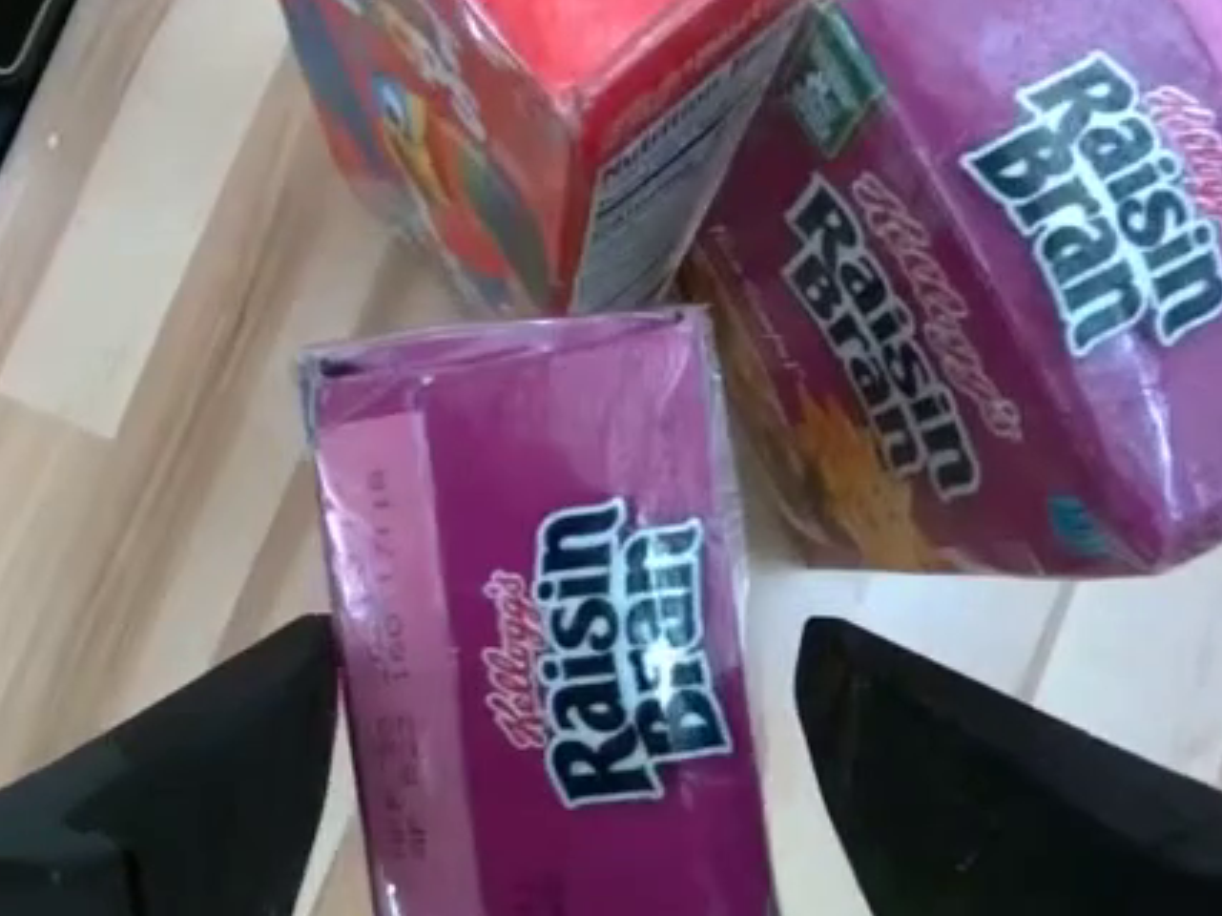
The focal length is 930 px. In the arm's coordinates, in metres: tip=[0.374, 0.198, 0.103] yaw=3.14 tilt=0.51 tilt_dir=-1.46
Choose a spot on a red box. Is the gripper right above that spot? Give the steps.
Red box: at (536, 104)
Going straight down, the gripper lands at: (567, 656)
Gap right in the image ≈ -0.003 m
Gap up in the image ≈ 0.058 m
Image right, in the arm's axes = (cos(yaw), sin(yaw)) = (cos(3.14), sin(3.14)) = (-1.000, 0.002)
Image up, in the arm's axes = (-sin(yaw), cos(yaw)) = (-0.002, -1.000)
Move = gap right * image right + gap up * image up = -0.003 * (-1.000, 0.002) + 0.058 * (-0.002, -1.000) = (0.003, -0.058) m
Goal = tip + move = (0.374, 0.198) + (0.003, -0.058) = (0.377, 0.140) m
Distance to move = sqrt(0.003^2 + (-0.058)^2) = 0.058 m
Lined up (within 0.02 m)? 0.058 >= 0.02, so no
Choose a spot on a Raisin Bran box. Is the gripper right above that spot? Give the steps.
Raisin Bran box: at (522, 439)
Going straight down, the gripper lands at: (567, 656)
Gap right in the image ≈ -0.005 m
Gap up in the image ≈ 0.023 m
Image right, in the arm's axes = (cos(yaw), sin(yaw)) = (cos(3.14), sin(3.14)) = (-1.000, 0.002)
Image up, in the arm's axes = (-sin(yaw), cos(yaw)) = (-0.002, -1.000)
Move = gap right * image right + gap up * image up = -0.005 * (-1.000, 0.002) + 0.023 * (-0.002, -1.000) = (0.005, -0.023) m
Goal = tip + move = (0.374, 0.198) + (0.005, -0.023) = (0.379, 0.175) m
Distance to move = sqrt(0.005^2 + (-0.023)^2) = 0.024 m
Lined up (within 0.02 m)? 0.024 >= 0.02, so no
